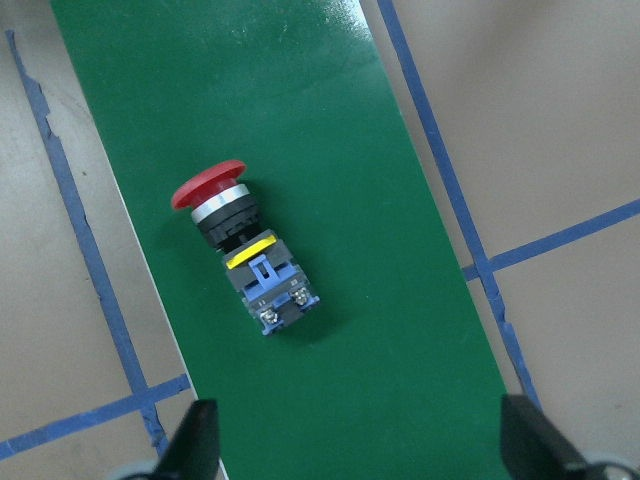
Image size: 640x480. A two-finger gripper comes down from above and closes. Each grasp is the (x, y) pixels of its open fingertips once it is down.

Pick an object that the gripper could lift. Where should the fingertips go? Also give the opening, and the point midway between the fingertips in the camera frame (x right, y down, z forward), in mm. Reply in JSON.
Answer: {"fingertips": [[203, 278], [293, 217]], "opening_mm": 52, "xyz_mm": [-37, 5, 224]}

